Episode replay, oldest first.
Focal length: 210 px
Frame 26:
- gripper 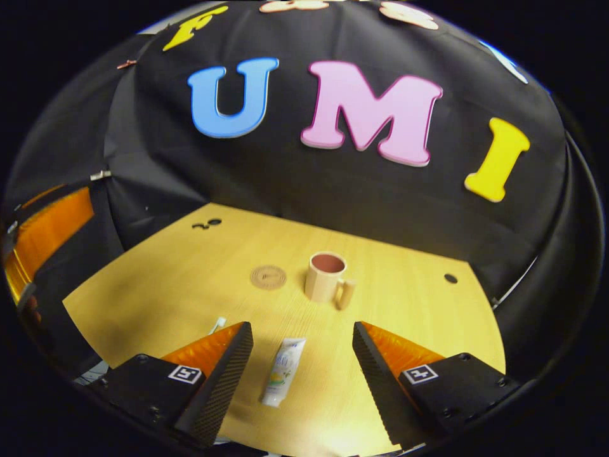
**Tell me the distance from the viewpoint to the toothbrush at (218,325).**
319 millimetres

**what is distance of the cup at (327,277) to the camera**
368 millimetres

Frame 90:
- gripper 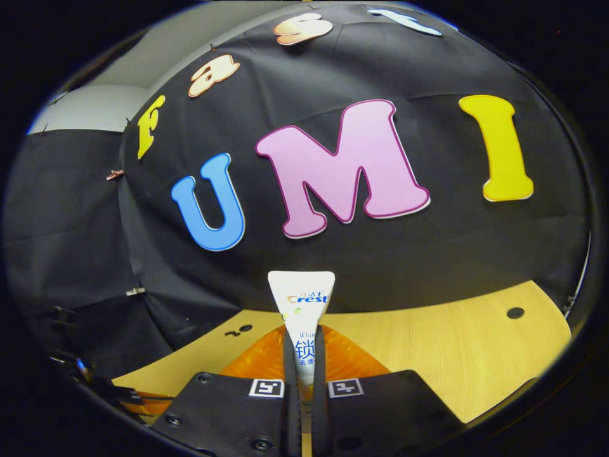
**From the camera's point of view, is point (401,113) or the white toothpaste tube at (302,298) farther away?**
point (401,113)

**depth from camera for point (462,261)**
378 millimetres

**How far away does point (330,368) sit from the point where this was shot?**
78 millimetres

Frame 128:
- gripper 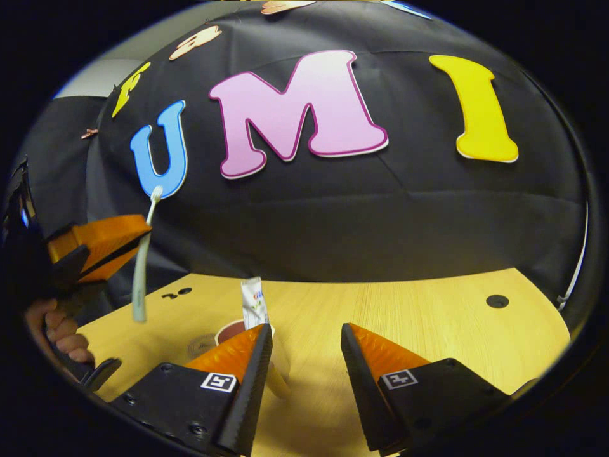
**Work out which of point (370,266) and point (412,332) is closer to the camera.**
point (412,332)

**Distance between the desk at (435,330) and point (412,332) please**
41 millimetres

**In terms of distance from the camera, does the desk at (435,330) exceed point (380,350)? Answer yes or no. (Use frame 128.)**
yes

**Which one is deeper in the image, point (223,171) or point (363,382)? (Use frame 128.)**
point (223,171)

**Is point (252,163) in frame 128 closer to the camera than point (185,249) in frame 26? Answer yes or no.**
yes

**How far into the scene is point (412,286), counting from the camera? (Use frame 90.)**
458 millimetres

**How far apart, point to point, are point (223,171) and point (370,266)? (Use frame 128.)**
420 millimetres

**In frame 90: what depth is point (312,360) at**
97 millimetres

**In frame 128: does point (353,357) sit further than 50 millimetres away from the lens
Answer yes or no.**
yes

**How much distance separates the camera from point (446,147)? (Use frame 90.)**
320 millimetres

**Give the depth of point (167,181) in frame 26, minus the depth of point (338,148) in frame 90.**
289 millimetres

